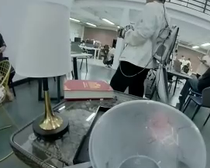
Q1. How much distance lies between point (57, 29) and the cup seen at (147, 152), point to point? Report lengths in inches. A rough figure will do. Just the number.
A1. 12

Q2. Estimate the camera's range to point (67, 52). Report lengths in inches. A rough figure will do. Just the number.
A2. 13

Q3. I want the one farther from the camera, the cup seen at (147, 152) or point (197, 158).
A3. cup seen at (147, 152)

